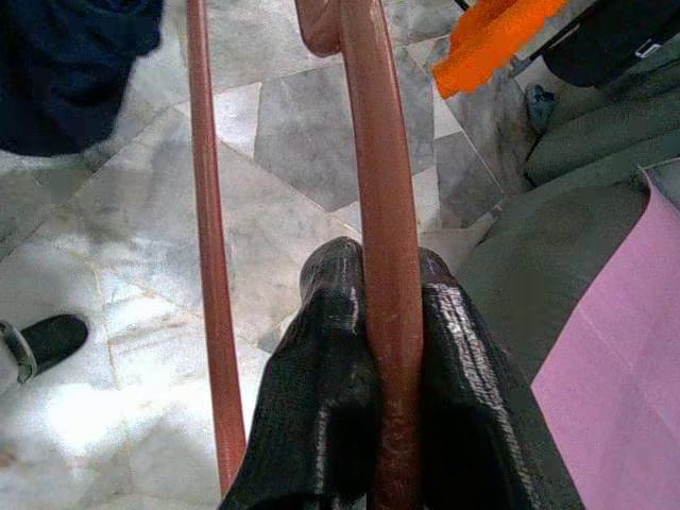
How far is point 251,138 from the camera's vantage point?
32.33 inches

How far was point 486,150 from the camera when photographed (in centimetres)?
109.8

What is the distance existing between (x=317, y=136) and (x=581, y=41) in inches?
18.89

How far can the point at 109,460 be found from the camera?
642mm

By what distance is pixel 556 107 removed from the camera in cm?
115.2

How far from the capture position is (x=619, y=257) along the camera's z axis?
587mm

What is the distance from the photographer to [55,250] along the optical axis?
64.9 cm

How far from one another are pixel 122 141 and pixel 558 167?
0.900m

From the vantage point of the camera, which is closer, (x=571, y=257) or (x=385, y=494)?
(x=385, y=494)

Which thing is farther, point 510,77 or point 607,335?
point 510,77

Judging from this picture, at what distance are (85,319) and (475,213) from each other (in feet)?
2.753

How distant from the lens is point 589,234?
25.66 inches

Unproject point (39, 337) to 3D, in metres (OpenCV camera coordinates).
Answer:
(-0.420, 0.118, 0.605)

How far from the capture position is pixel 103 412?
0.645 metres

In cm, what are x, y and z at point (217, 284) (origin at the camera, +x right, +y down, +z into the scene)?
(-4.4, 1.1, 15.7)

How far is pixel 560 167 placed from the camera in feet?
3.198

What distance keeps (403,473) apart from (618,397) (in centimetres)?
64.7

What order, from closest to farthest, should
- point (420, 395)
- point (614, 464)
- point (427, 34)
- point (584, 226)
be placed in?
1. point (420, 395)
2. point (614, 464)
3. point (584, 226)
4. point (427, 34)

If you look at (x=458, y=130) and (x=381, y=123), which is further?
(x=458, y=130)

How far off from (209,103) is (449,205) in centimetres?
88.3

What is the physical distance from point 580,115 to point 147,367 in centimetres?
106.5

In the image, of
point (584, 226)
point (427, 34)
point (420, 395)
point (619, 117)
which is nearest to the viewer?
point (420, 395)

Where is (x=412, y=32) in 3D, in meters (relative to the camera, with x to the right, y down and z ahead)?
(0.177, -0.534, 1.040)
